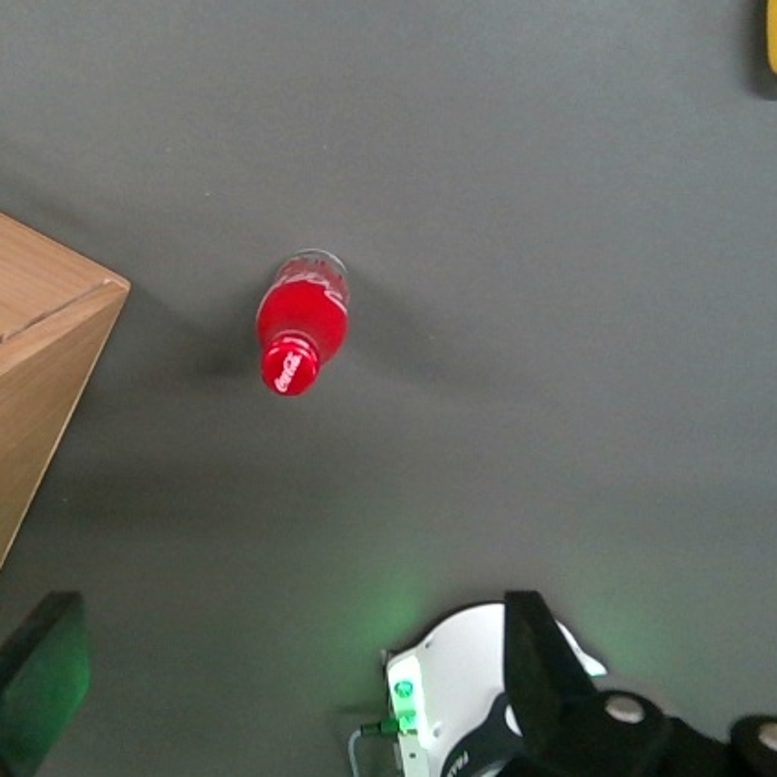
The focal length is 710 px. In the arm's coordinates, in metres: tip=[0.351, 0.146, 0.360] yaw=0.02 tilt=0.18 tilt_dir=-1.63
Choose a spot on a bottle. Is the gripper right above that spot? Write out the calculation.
Bottle: pixel (304, 306)
Going straight down, the gripper lands at: (318, 338)
Offset right in the image ≈ -0.008 m
Offset up in the image ≈ 0.009 m
Image right, in the arm's axes = (cos(yaw), sin(yaw)) = (cos(0.02), sin(0.02)) = (1.000, 0.020)
Image up, in the arm's axes = (-sin(yaw), cos(yaw)) = (-0.020, 1.000)
Move = offset right · image right + offset up · image up = -0.008 · (1.000, 0.020) + 0.009 · (-0.020, 1.000) = (-0.008, 0.009) m
Goal = tip + move = (0.351, 0.146) + (-0.008, 0.009) = (0.343, 0.155) m
Length of the move = √((-0.008)² + 0.009²) = 0.012 m
Lined up (within 0.02 m)? 0.012 < 0.02, so yes
